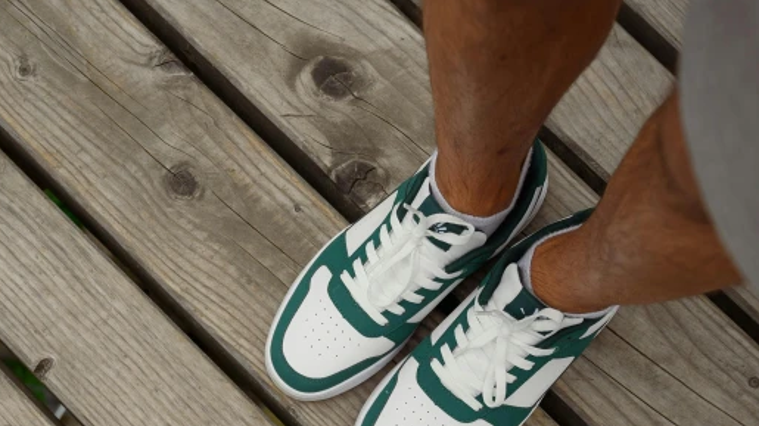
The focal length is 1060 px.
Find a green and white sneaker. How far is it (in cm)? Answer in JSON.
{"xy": [383, 283], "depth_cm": 84.2}
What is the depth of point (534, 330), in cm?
79.3
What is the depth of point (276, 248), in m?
0.910
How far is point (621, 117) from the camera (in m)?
0.920
